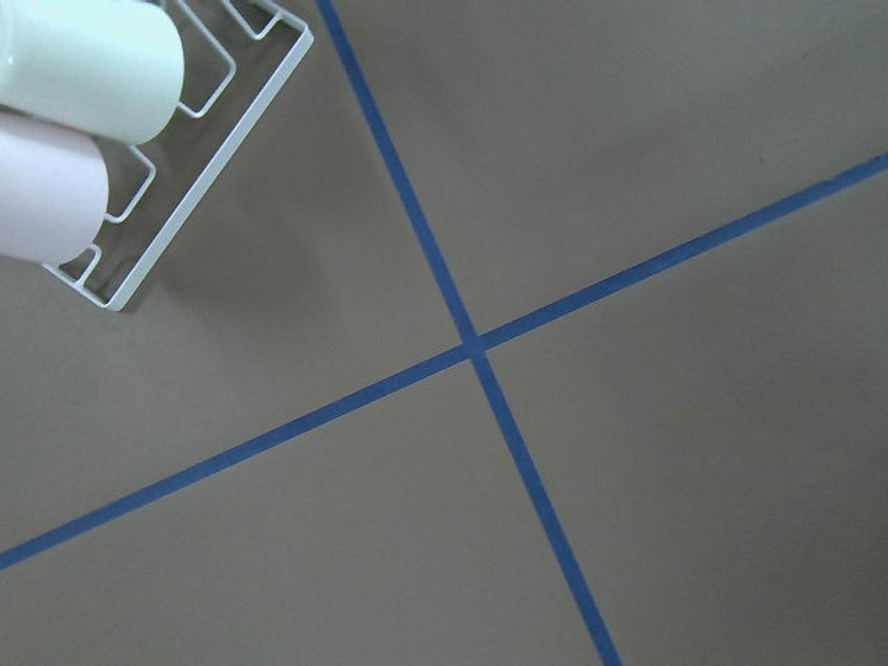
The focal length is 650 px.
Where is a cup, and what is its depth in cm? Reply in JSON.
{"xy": [53, 174], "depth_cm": 32.1}
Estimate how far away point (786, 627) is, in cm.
35.8
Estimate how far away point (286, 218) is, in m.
0.42
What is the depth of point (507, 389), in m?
0.39
